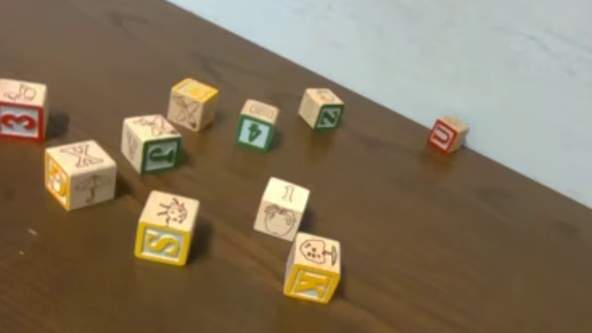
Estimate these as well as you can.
1. would the yellow cube at x=312, y=261 be more than 0.014 metres across
yes
2. Figure out whether the dog block at x=285, y=198 or the bird block at x=171, y=211 is nearer the camera. Answer in a sentence.
Between the dog block at x=285, y=198 and the bird block at x=171, y=211, the nearer to the camera turns out to be the bird block.
3. the dog block at x=285, y=198, width
(in meters) Round it. Answer in a sentence.
The width across the dog block at x=285, y=198 works out to 0.03 metres.
4. In the actual world, the bird block at x=171, y=211 is how far from the yellow cube at x=312, y=261? (in meters) Round it. Answer in a sentence.
The 3D distance between the bird block at x=171, y=211 and the yellow cube at x=312, y=261 comes to 0.09 metres.
5. How wide is the bird block at x=171, y=211, so I know how far to open the claw? (in meters) Round it. Tell me briefly.
Width-wise, the bird block at x=171, y=211 comes in at 0.03 metres.
